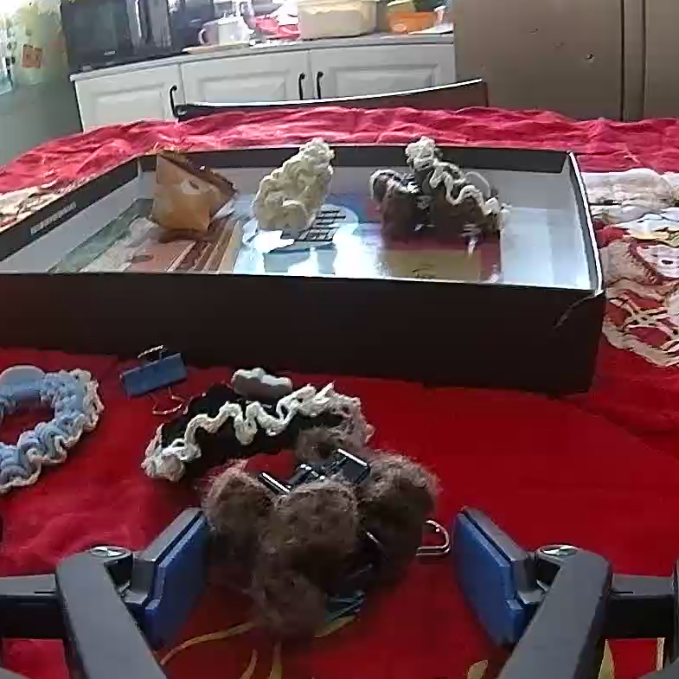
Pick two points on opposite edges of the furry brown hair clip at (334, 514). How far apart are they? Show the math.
Real size ≈ 4.7 cm
Opposite edges: (243, 566), (421, 466)
Size in pixels = √((421 − 243)² + (566 − 466)²) = 204 px
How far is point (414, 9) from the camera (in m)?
1.787
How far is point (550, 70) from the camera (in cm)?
130.9
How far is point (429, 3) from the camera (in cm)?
176.1
